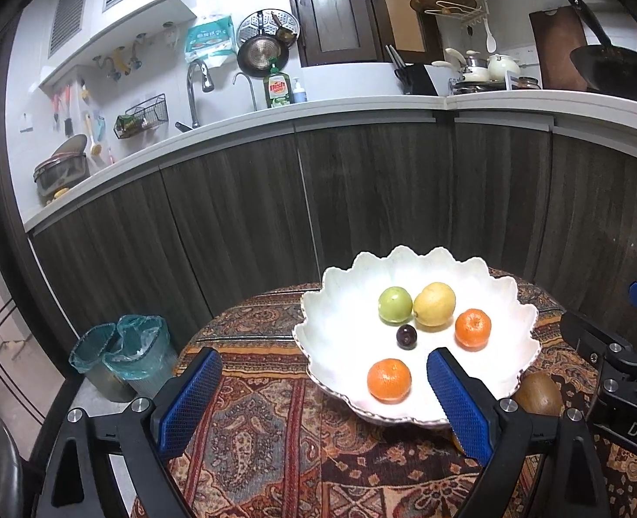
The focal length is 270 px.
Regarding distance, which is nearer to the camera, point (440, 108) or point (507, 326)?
point (507, 326)

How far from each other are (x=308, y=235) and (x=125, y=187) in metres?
0.602

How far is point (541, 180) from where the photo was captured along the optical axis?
0.361 metres

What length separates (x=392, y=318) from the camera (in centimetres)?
33.4

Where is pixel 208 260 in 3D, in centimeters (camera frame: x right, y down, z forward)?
(-34.3, 0.0, 79.0)

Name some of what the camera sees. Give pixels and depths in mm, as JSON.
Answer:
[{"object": "mandarin", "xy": [472, 328], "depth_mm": 269}, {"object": "dark plum", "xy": [406, 336], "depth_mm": 297}, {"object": "lemon", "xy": [434, 304], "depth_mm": 307}, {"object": "green apple", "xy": [394, 304], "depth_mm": 331}, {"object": "white scalloped bowl", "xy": [327, 341], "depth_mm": 313}, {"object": "white counter", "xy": [327, 110], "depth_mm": 611}]

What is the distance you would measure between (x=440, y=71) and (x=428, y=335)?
1281 mm

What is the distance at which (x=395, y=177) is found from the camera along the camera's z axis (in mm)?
719

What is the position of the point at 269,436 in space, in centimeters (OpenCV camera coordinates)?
(-5.1, 17.9, 22.7)

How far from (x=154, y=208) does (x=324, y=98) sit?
0.861 meters

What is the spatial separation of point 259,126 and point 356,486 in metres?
0.738

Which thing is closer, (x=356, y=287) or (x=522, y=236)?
(x=356, y=287)

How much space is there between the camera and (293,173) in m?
0.698

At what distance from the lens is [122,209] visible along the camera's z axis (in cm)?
68.3

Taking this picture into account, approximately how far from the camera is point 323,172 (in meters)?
0.703

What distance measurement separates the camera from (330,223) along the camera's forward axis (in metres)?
0.771

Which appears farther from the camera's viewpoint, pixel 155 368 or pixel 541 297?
pixel 155 368

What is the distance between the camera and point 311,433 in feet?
0.749
